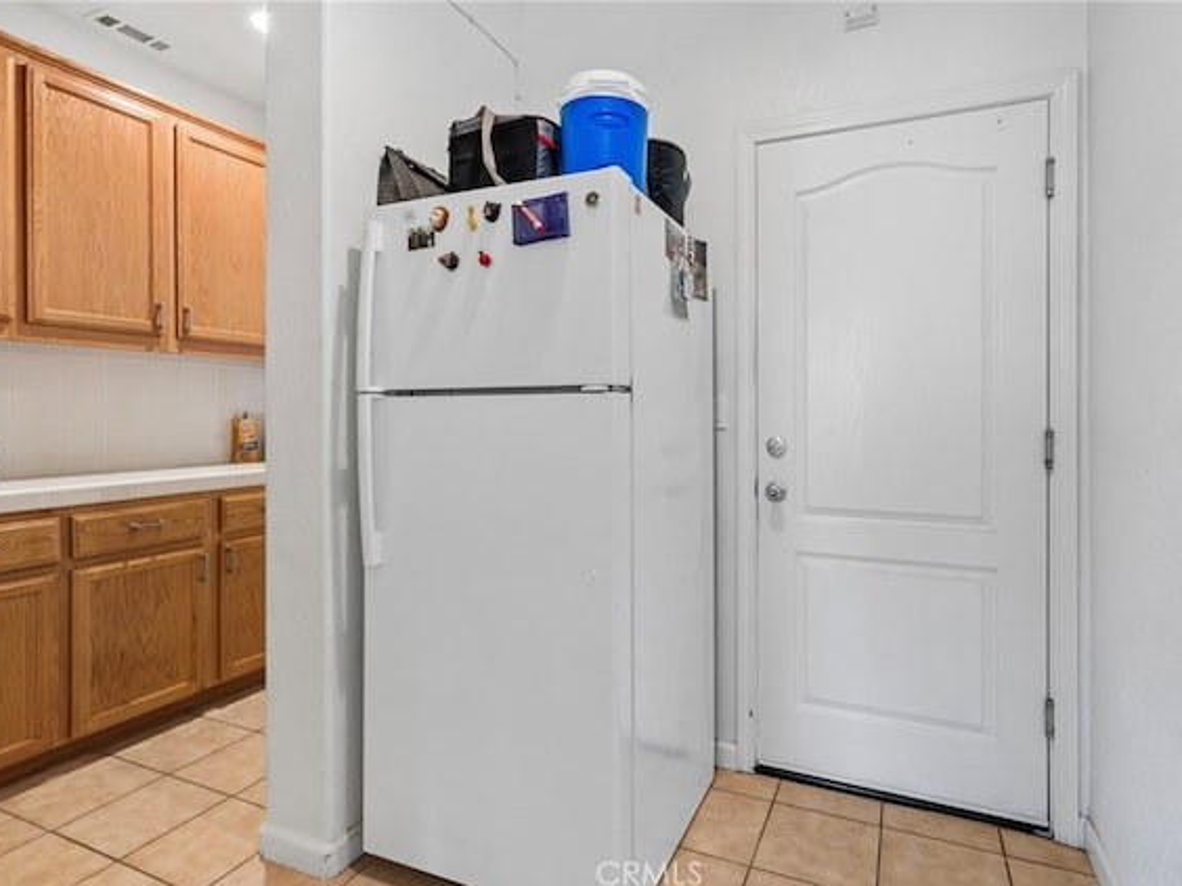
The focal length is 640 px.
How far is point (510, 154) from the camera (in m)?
1.635
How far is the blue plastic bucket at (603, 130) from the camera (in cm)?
159.6
